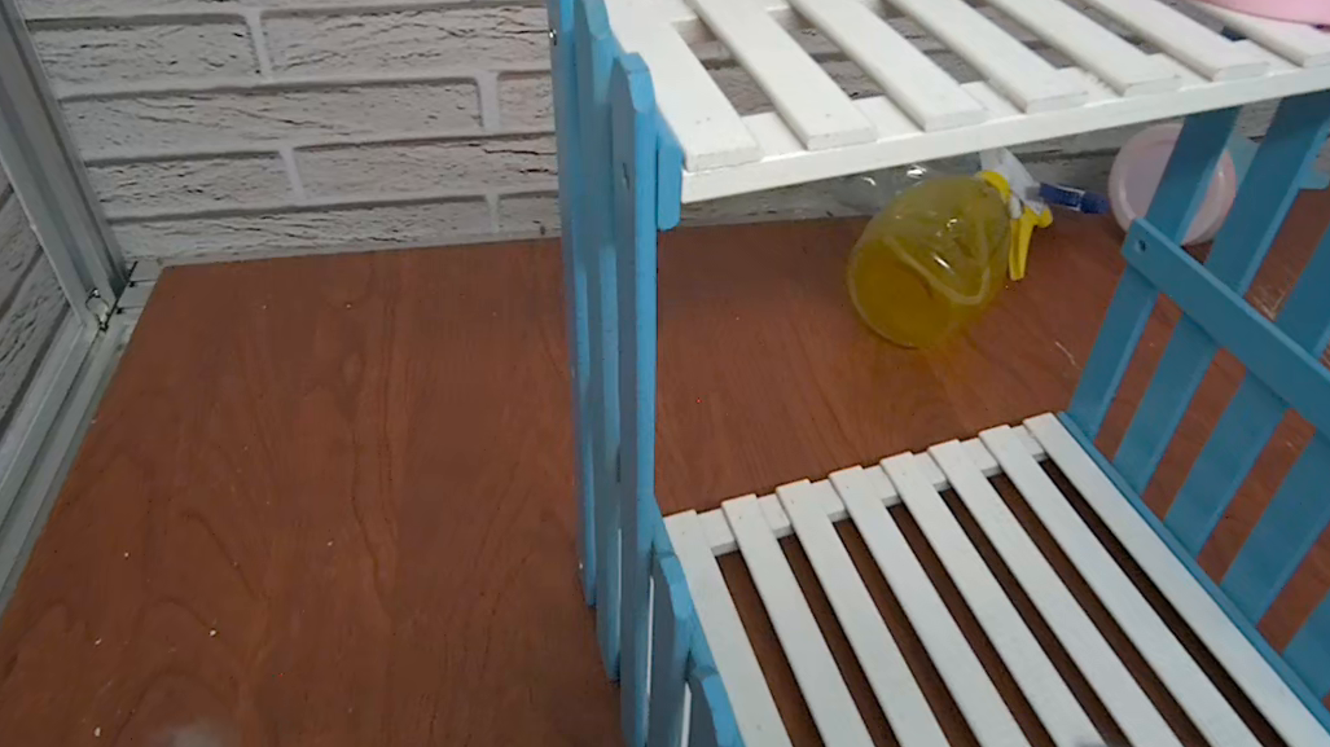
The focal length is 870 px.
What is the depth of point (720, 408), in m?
0.529
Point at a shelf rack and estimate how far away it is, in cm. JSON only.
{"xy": [898, 60], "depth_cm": 23.8}
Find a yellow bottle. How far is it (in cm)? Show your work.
Location: (940, 249)
Endpoints: (866, 324), (1010, 188)
Apparent size = sqrt((1010 - 866)^2 + (324 - 188)^2) = 198 px
Physical size ≈ 12.8 cm
Depth = focal length * physical size / apparent size = 870 * 12.8 / 198 = 56.2 cm
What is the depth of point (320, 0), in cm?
57.5
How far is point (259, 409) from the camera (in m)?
0.520
